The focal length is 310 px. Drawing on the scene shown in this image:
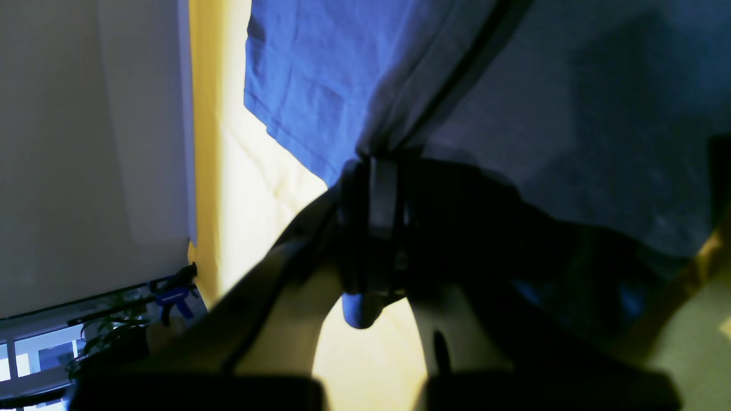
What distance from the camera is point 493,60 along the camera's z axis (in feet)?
0.394

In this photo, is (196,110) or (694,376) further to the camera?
(196,110)

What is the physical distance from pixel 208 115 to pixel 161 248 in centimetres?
41.1

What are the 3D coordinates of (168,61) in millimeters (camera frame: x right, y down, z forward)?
(-344, -250, 521)

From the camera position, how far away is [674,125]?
0.091 metres

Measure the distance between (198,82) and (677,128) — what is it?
1.997ft

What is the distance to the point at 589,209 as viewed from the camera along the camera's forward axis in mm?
105

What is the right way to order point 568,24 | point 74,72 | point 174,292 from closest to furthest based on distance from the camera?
point 568,24, point 74,72, point 174,292

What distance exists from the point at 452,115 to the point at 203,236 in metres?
0.738

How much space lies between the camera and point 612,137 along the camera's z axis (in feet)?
0.317

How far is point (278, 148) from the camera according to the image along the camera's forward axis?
0.321 meters

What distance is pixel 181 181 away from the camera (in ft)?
2.160

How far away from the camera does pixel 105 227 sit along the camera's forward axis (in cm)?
63.9

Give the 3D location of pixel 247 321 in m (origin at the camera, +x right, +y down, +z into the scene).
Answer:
(-0.024, 0.022, 0.060)

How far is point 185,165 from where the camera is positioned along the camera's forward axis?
2.105ft

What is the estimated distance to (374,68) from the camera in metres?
0.188

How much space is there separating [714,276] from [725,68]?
59mm

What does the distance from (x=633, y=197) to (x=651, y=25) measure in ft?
0.169

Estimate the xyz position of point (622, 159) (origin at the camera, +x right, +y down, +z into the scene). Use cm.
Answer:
(7.9, -1.6, 9.7)

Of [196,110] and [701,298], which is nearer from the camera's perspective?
[701,298]

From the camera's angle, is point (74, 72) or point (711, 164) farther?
point (74, 72)

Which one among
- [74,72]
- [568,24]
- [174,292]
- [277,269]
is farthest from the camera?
[174,292]

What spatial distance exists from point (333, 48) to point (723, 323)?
23.3cm
